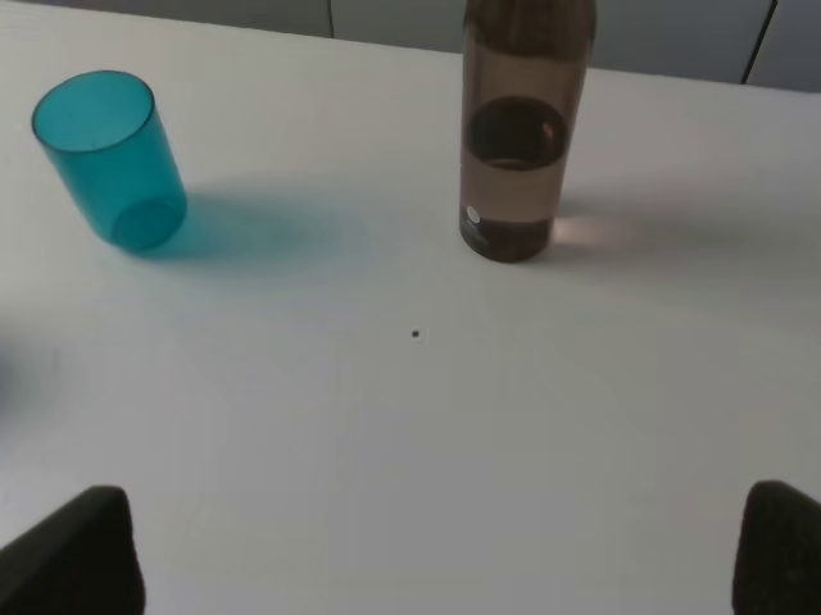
> Which direction, as seen by the camera, would carry the teal tumbler away from the bottle at x=529, y=48 rather than toward it: left or right?
Left
> To push the bottle at x=529, y=48 away from the teal tumbler, which side of the bottle at x=529, y=48 does my hand go on, left or right, from the camera's view?
Left
